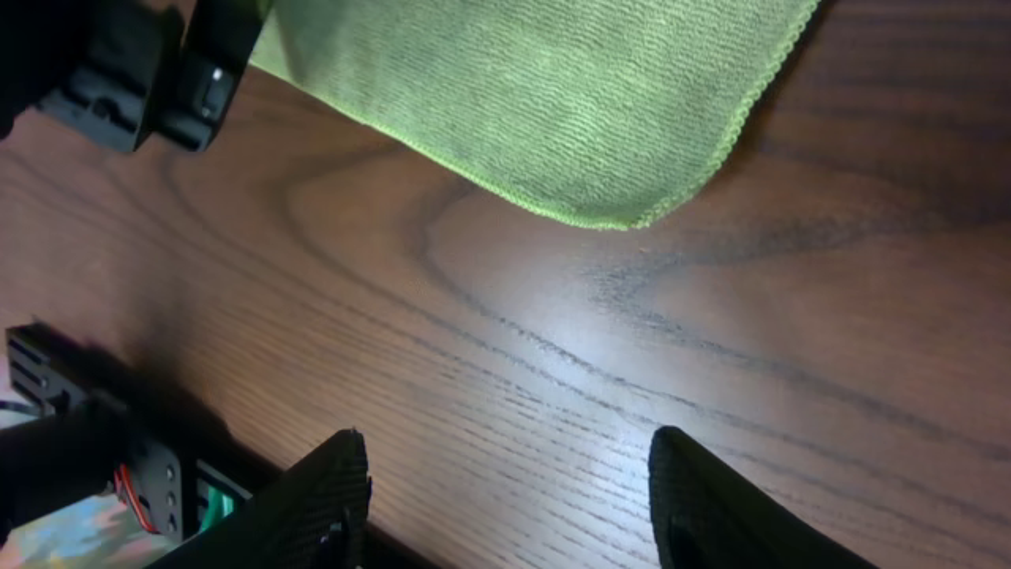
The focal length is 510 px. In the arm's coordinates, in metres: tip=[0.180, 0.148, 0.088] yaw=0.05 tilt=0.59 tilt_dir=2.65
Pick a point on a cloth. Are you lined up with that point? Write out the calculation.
Cloth: at (577, 100)
Spot straight below the gripper: (645, 346)
Gap right in the image ≈ -0.028 m
Gap up in the image ≈ 0.086 m
Image right, in the arm's axes = (cos(yaw), sin(yaw)) = (cos(0.05), sin(0.05)) = (0.999, 0.050)
Image up, in the arm's axes = (-sin(yaw), cos(yaw)) = (-0.050, 0.999)
Move = gap right × image right + gap up × image up = -0.028 × (0.999, 0.050) + 0.086 × (-0.050, 0.999) = (-0.032, 0.085) m
Target = tip + move = (0.180, 0.148) + (-0.032, 0.085) = (0.148, 0.233) m
Distance to move = √((-0.032)² + 0.085²) = 0.091 m
Lined up (within 0.02 m)? 0.091 ≥ 0.02, so no
